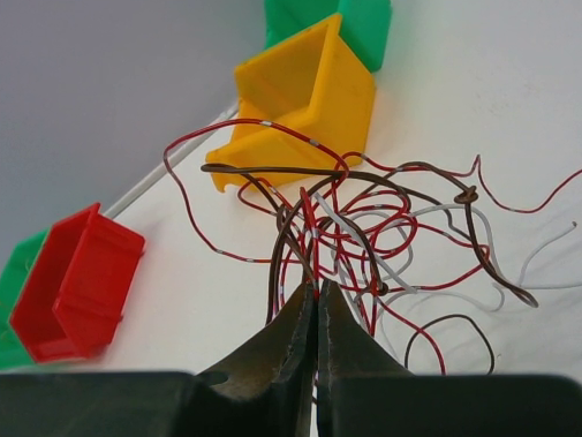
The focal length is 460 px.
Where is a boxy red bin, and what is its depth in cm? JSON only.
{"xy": [68, 313], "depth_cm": 48.7}
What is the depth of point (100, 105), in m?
0.620
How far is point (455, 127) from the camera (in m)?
0.368
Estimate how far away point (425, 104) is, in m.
0.402
